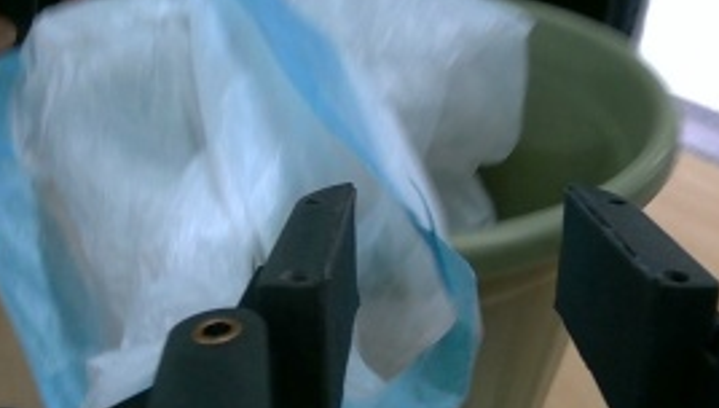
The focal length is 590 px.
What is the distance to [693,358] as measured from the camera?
7.0 centimetres

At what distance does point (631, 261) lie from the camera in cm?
7.5

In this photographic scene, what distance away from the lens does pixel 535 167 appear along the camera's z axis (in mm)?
293

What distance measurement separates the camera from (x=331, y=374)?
7.6cm

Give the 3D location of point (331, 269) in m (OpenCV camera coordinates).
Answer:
(-0.003, 0.009, 0.077)

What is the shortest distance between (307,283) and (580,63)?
0.730ft

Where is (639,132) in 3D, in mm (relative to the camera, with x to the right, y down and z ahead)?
(111, -28, 222)

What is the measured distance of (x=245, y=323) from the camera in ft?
0.229

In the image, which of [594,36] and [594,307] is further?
[594,36]

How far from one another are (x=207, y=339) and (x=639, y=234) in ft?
0.197

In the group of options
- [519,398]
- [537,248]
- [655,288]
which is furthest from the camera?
[519,398]

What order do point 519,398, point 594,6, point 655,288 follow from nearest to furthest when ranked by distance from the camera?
point 655,288
point 519,398
point 594,6

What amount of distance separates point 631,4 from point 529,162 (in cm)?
177.7

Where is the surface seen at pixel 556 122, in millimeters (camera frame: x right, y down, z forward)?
(96, -40, 275)

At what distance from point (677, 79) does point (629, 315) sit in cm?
199.5

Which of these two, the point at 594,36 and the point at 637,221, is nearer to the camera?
the point at 637,221

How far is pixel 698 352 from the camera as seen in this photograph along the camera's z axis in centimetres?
7.0

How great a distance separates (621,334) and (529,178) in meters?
0.227

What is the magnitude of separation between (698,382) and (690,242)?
1.355ft

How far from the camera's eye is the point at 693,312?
69mm

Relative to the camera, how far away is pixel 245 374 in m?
0.062

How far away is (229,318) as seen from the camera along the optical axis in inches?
2.80

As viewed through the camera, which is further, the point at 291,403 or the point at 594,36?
the point at 594,36
